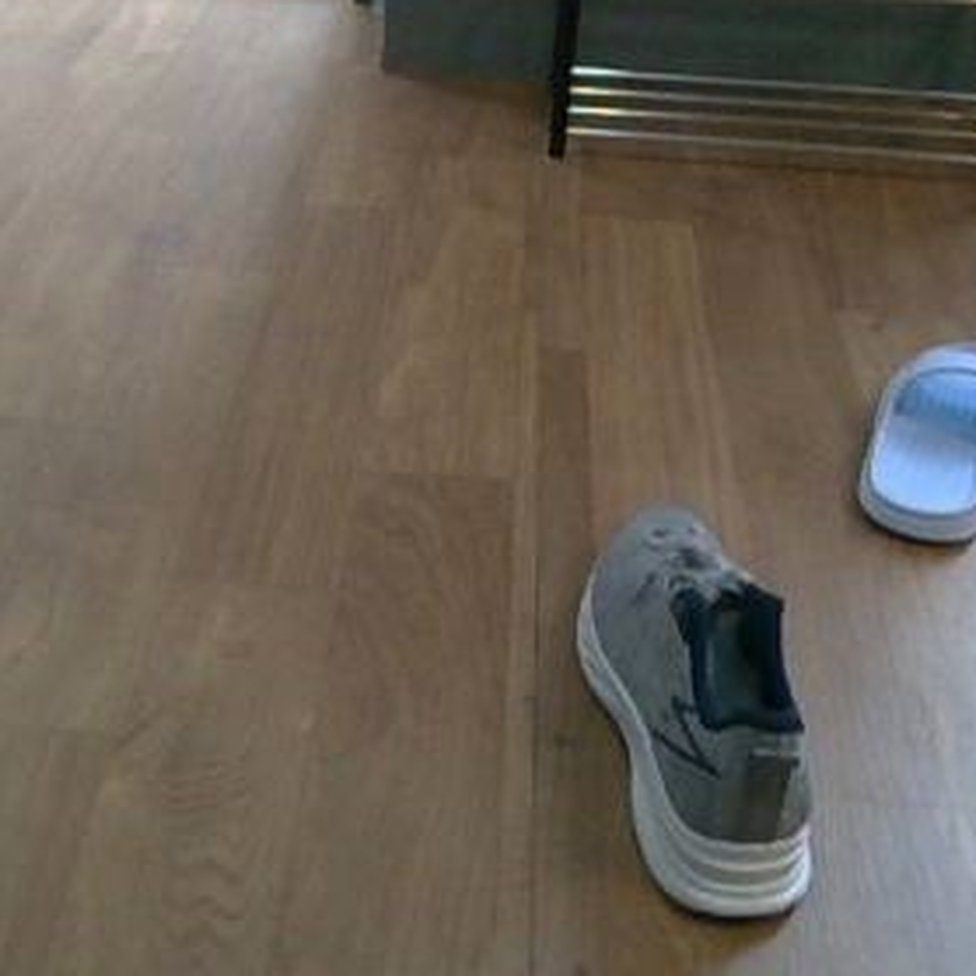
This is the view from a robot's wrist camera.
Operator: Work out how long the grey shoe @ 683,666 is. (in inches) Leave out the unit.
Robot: 8.7
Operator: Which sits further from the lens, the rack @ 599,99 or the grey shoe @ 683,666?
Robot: rack
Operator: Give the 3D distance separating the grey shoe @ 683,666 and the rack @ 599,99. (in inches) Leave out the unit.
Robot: 38.2
